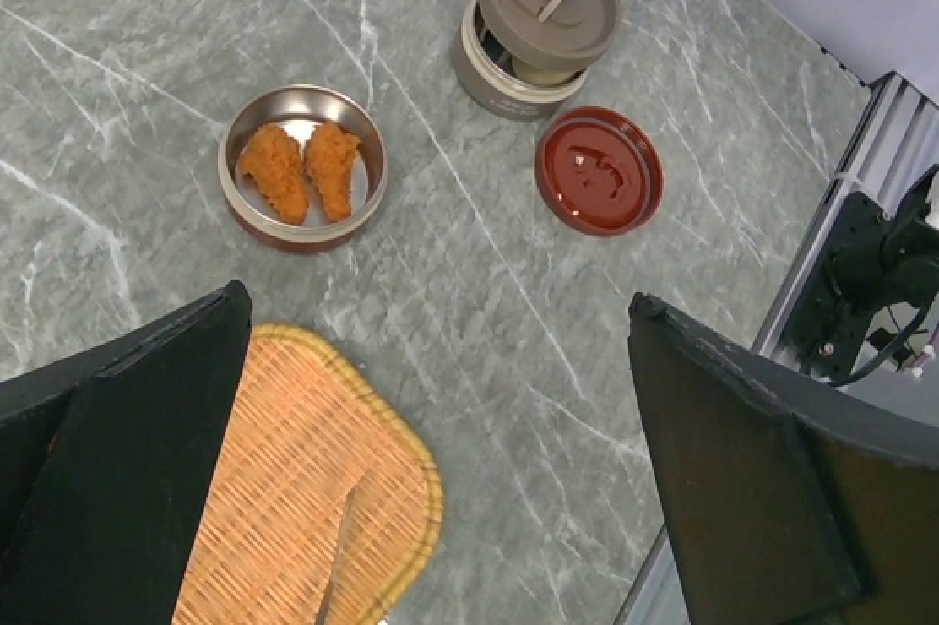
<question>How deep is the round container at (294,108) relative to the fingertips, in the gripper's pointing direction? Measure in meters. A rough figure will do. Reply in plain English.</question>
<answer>The forward distance from the fingertips along the gripper's axis to the round container at (294,108) is 0.29 m.</answer>
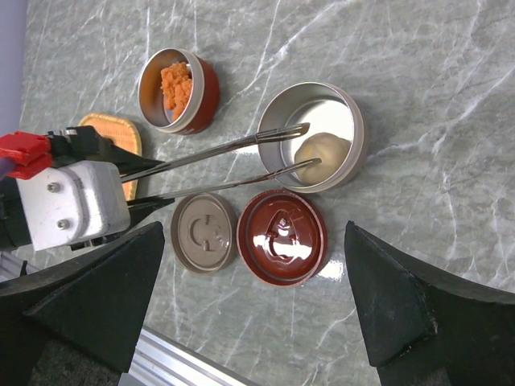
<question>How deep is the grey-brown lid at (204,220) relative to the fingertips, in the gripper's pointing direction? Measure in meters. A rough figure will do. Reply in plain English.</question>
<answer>The forward distance from the fingertips along the gripper's axis to the grey-brown lid at (204,220) is 0.18 m.</answer>
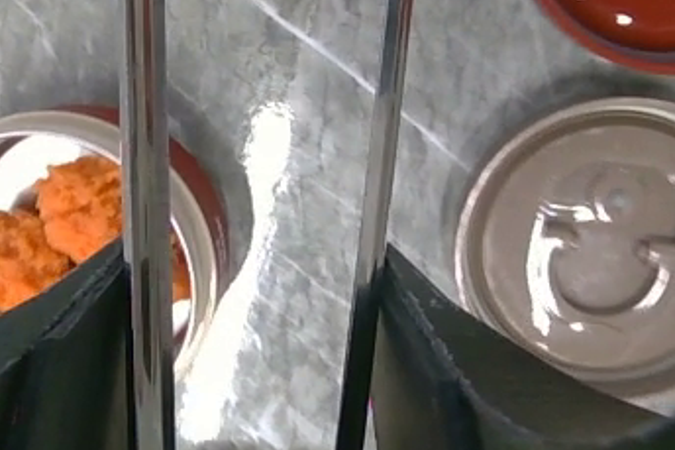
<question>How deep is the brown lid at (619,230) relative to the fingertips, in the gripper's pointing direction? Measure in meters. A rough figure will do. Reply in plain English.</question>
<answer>The forward distance from the fingertips along the gripper's axis to the brown lid at (619,230) is 0.08 m.</answer>
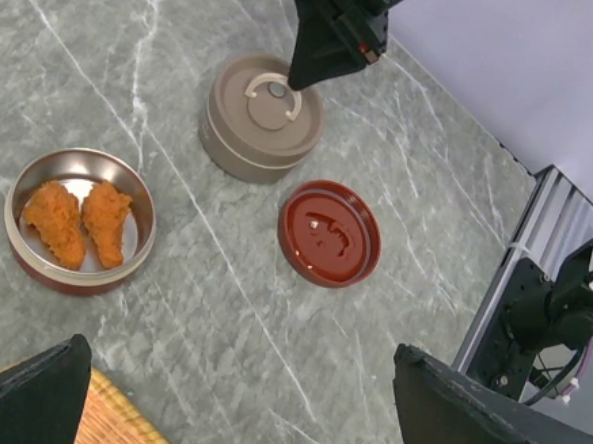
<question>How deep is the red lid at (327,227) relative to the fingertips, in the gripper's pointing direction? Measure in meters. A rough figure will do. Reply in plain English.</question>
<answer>The forward distance from the fingertips along the gripper's axis to the red lid at (327,227) is 0.33 m.</answer>
